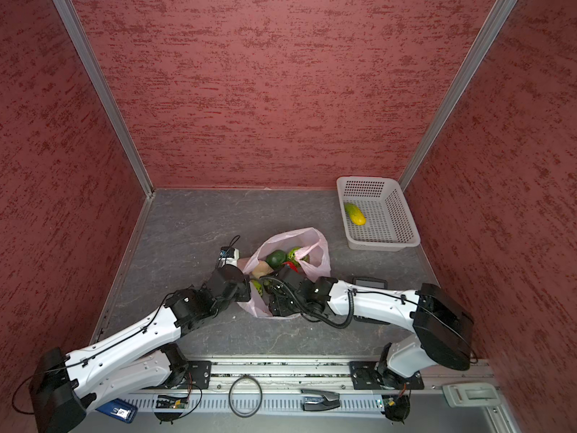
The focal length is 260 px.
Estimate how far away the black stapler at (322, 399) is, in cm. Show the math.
Edges: (304, 399), (340, 399)
Real size ≈ 9.6 cm
Apparent size = 340 - 304 = 36 px
Depth = focal length * real size / apparent size = 260 * 9.6 / 36 = 69.3 cm
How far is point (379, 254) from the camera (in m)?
1.02
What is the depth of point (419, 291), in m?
0.48
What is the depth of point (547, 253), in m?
0.62
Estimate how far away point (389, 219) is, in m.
1.12
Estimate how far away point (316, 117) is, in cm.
98.4
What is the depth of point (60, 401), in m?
0.38
